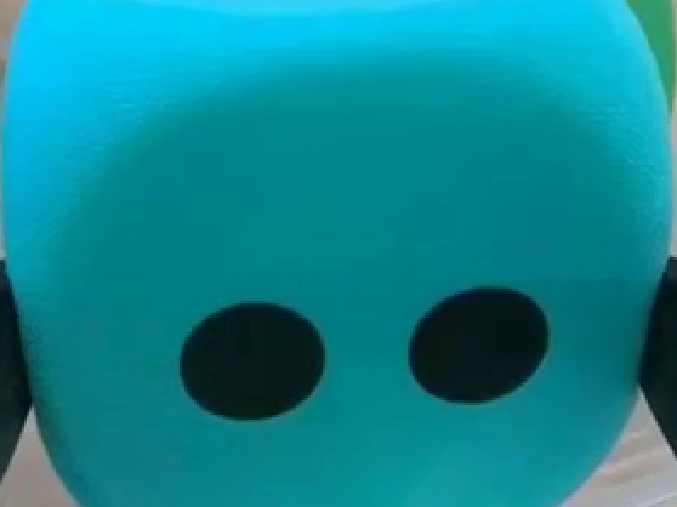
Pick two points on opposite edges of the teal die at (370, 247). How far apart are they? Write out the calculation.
Physical size ≈ 7.4 cm
Edges: (6, 247), (666, 247)
Size in the image = 666 − 6 = 660 px
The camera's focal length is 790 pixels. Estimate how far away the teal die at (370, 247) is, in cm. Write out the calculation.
Distance = focal length × physical size ÷ size in the image = 790 × 7.4 ÷ 660 = 8.9 cm
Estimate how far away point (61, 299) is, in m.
0.085
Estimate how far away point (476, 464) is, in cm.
9.5
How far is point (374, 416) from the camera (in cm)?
9.1
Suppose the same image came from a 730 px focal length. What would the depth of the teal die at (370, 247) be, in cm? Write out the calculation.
Distance = focal length × physical size ÷ size in the image = 730 × 7.4 ÷ 660 = 8.2 cm
